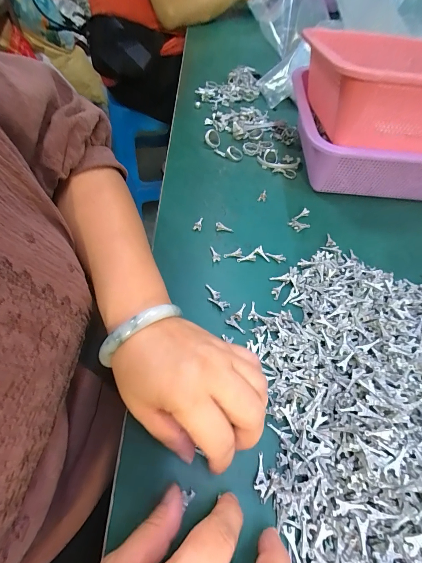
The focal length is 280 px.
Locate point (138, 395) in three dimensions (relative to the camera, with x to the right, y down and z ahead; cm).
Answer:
(-4.6, 7.2, 17.9)

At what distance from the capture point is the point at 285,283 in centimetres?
30.0

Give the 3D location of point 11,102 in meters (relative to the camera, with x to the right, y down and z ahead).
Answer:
(-0.124, -0.111, 0.175)

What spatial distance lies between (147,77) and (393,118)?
74.3 cm

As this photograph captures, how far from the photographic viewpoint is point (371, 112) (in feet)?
1.00

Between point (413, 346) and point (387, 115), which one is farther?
point (387, 115)

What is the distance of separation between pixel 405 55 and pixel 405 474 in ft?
1.62

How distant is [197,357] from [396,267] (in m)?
0.30

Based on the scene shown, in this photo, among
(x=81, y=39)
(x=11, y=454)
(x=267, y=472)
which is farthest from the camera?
(x=81, y=39)

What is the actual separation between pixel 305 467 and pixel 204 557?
9.7cm

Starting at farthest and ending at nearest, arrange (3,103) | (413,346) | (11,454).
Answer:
(413,346)
(3,103)
(11,454)

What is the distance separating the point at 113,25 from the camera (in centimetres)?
74.4

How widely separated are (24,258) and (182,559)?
17.7cm

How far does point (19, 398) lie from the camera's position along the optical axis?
0.495ft

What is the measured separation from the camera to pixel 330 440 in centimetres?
21.4

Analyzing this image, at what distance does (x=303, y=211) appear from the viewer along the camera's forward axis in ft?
1.18

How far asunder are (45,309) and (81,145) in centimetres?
14.1

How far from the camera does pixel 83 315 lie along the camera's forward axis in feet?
0.67

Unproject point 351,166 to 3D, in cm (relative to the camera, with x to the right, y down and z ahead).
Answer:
(16.3, -13.3, 32.7)

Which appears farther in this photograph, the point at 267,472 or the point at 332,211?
the point at 332,211

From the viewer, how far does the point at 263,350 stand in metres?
0.26

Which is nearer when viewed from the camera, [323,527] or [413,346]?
[323,527]

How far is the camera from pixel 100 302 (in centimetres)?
20.7
